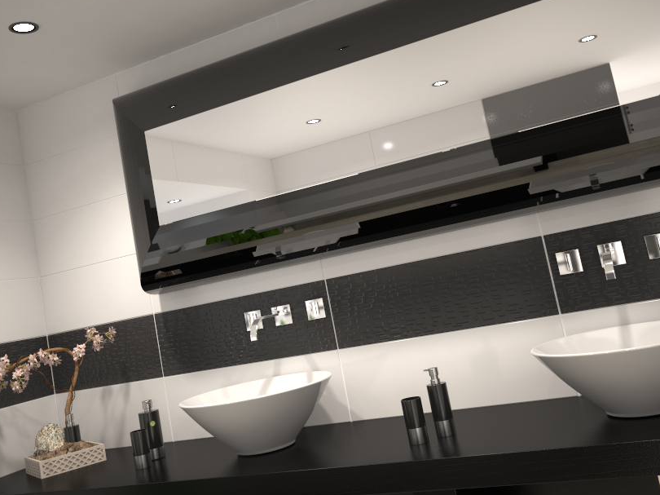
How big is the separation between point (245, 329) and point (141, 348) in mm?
553

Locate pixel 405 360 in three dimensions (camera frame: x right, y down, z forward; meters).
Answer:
(0.28, 0.42, 2.76)

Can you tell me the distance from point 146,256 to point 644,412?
1.91 meters

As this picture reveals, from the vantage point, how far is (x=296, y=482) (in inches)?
87.1

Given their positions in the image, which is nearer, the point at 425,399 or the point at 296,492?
the point at 296,492

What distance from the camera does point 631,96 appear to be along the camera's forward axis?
2167 mm

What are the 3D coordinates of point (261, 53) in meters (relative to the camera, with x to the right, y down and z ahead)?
(-0.27, -0.75, 2.75)

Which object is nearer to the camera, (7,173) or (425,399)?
(425,399)

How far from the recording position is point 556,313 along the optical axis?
2526 mm

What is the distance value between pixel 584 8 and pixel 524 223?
0.75 m

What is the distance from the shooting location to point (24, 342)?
3365 mm

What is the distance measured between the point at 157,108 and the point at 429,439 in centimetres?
166

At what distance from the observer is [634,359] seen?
74.7 inches

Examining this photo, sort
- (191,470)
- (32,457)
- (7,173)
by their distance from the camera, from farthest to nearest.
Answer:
(7,173)
(32,457)
(191,470)

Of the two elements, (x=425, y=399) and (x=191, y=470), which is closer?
(x=191, y=470)

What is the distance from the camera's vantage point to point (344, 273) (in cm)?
285

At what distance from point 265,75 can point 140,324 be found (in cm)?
130

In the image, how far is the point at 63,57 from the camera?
3006mm

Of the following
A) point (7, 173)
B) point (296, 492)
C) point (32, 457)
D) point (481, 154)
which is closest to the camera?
point (296, 492)

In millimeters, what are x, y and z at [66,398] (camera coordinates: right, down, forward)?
(-1241, 707, 3450)

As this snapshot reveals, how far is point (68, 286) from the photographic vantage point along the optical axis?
344 centimetres

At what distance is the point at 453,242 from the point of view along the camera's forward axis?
267 centimetres

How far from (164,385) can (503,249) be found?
1.60 metres
